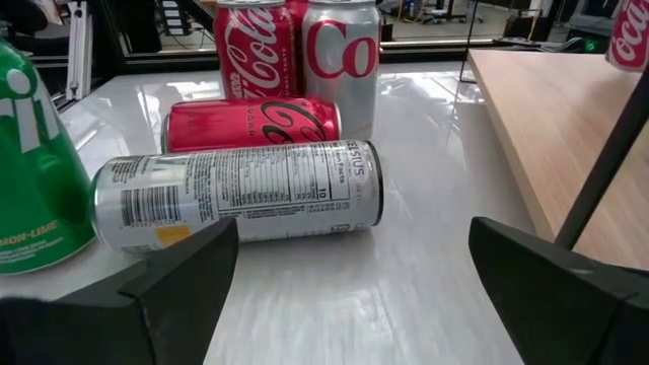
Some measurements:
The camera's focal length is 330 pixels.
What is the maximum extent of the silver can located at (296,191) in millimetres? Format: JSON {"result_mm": 152}
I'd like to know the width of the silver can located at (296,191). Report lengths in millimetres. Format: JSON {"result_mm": 51}
